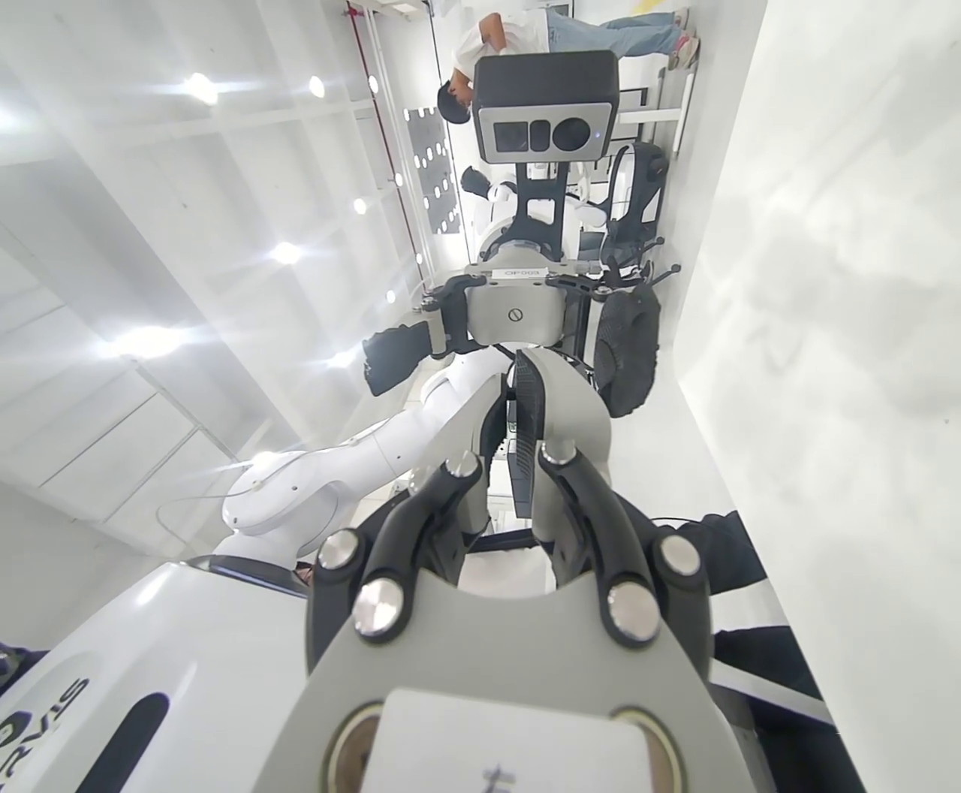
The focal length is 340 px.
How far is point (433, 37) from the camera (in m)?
4.791
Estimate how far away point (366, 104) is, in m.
4.681
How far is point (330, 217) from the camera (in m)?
4.223
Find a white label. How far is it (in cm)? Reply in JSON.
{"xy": [435, 742], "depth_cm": 4.4}
